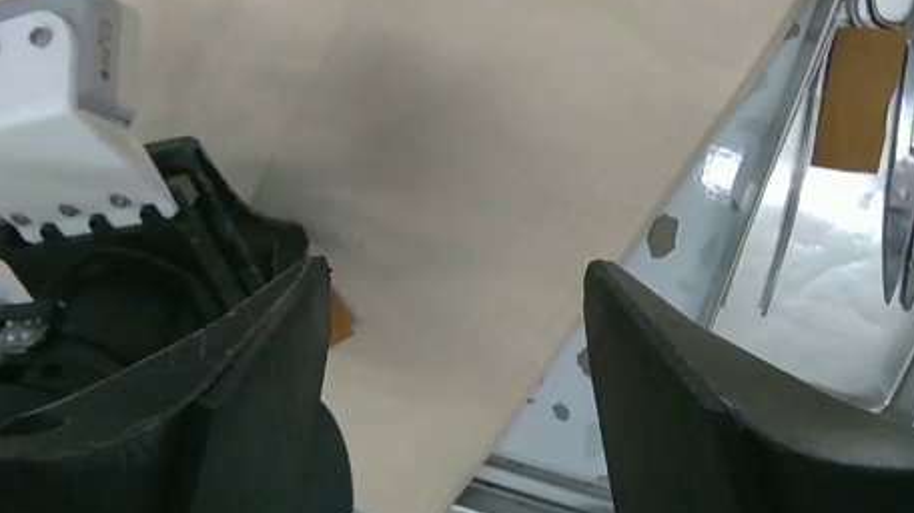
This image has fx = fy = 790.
Should the end effector go left or right so it's aligned with the tray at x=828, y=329?

right

Tell me whether the jaws would still fall short of the tray once pushed 0.1 m along their axis.

No.

